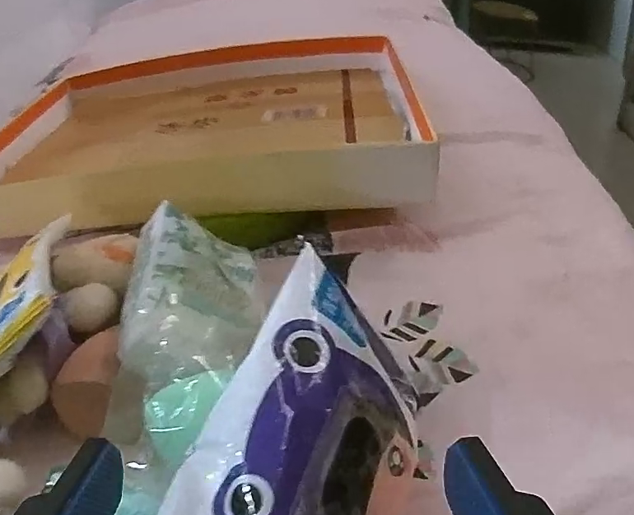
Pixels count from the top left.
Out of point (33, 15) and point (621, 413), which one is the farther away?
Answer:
point (33, 15)
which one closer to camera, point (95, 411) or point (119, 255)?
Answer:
point (95, 411)
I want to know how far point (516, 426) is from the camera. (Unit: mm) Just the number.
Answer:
169
